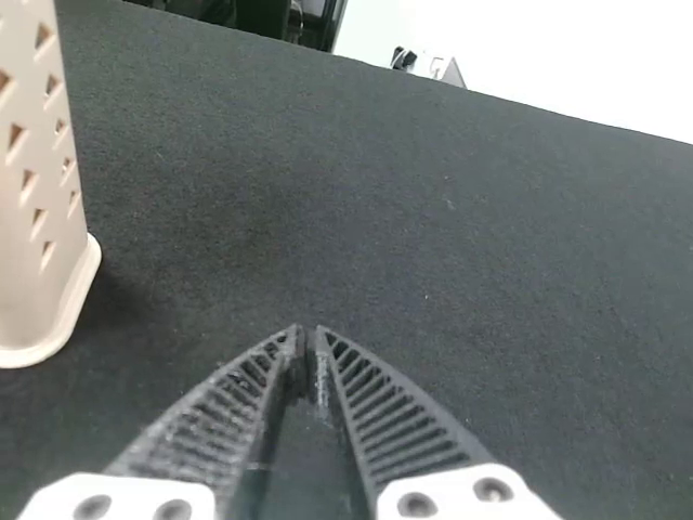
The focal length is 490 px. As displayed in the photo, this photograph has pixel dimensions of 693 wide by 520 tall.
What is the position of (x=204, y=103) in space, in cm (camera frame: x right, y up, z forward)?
(-9.2, 10.2, 33.2)

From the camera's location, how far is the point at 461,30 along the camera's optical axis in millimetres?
1213

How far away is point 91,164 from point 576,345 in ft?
0.938

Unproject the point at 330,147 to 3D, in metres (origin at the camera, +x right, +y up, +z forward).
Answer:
(-0.007, 0.073, 0.338)

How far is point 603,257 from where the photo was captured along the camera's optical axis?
1.085 feet

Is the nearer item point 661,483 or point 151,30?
point 661,483

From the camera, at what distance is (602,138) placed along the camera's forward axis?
1.512ft

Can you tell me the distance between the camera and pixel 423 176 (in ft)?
1.119

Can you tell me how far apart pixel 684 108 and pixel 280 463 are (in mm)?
1291

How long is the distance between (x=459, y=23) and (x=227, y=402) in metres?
1.290

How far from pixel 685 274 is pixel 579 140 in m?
0.158

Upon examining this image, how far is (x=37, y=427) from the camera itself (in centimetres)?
18.4

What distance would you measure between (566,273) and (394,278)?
11.8 cm

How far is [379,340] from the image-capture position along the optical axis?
24.2 cm

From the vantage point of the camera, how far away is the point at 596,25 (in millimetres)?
1085

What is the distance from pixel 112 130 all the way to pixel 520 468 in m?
0.284

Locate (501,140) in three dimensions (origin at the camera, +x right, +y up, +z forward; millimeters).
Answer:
(131, 93, 401)

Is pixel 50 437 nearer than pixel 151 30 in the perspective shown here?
Yes

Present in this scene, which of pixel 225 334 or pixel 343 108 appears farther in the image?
pixel 343 108

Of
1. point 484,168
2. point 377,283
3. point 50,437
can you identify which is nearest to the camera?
point 50,437

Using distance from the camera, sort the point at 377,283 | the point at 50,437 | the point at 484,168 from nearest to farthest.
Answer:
the point at 50,437 → the point at 377,283 → the point at 484,168

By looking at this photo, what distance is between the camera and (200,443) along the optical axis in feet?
0.302

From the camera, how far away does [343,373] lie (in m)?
0.114
